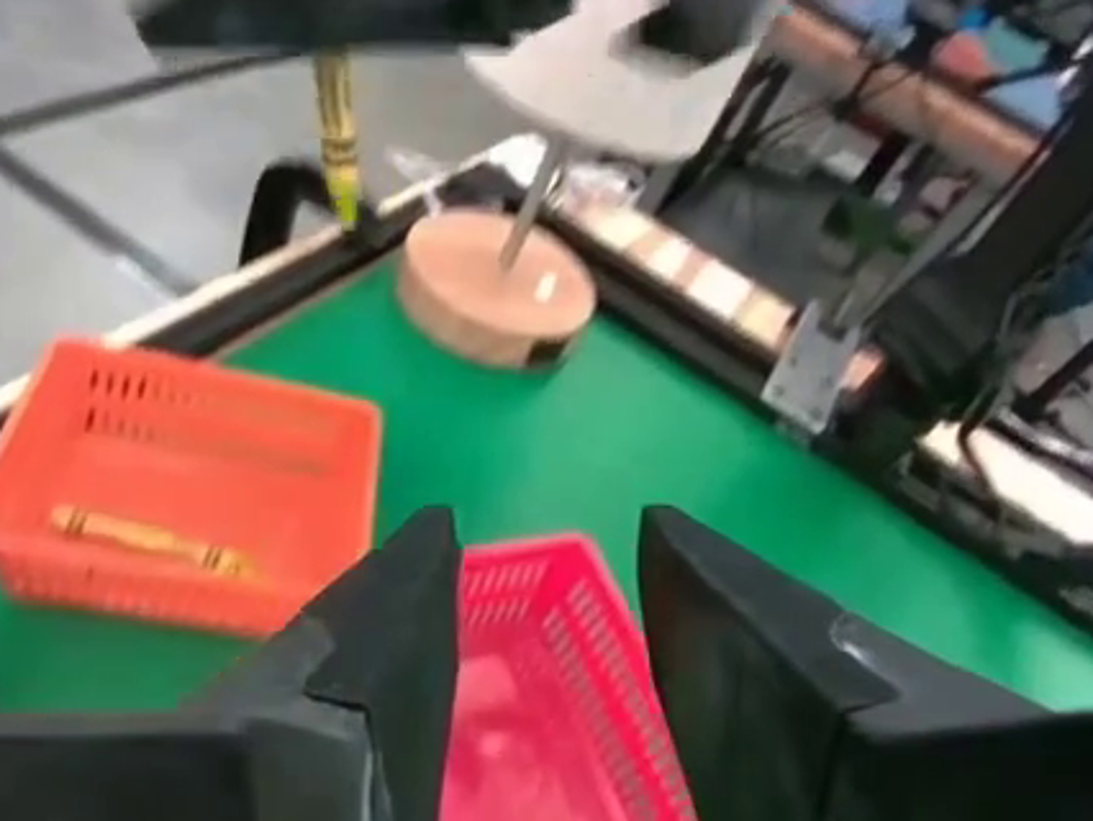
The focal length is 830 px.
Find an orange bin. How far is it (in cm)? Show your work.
Pixel: (170, 483)
Opposite edges: (147, 620), (188, 361)
Size in pixels = sqrt((188 - 147)^2 + (620 - 361)^2) = 262 px
Physical size: about 11.7 cm
Depth = focal length * physical size / size in pixels = 830 * 11.7 / 262 = 37.1 cm
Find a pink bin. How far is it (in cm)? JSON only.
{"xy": [529, 706], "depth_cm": 39.8}
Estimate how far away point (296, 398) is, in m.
0.400
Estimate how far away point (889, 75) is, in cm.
155.4
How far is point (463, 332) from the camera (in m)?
0.536
